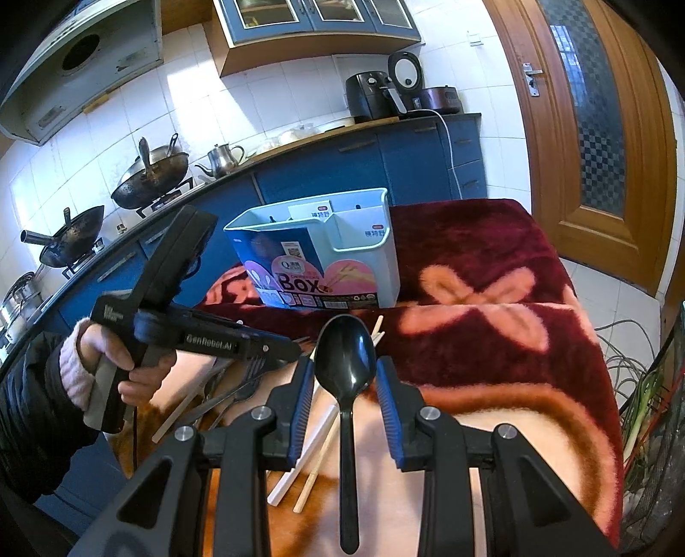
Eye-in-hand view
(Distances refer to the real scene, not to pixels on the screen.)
Kindly provide the distance between the spot at pixel 560,313 and the spot at pixel 295,73.
147.8 cm
Range to the spot at pixel 305,83?
101.9 cm
How much further away from here is the spot at pixel 380,488 than the spot at pixel 398,383?
2.7 cm
Which lies at the greater depth: the spot at pixel 295,73 or the spot at pixel 332,145?
the spot at pixel 295,73
